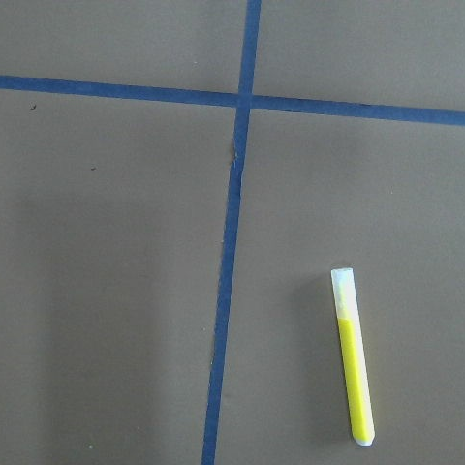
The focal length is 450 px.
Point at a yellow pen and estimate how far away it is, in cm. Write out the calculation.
Location: (354, 368)
Opposite edges: (341, 268), (364, 446)
Size in pixels = √((364 - 341)² + (446 - 268)²) = 179 px
Actual size ≈ 13.4 cm
Depth = focal length · actual size / size in pixels = 450 · 13.4 / 179 = 33.7 cm
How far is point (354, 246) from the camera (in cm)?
33.6
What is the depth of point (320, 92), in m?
0.332
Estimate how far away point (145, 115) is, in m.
0.339
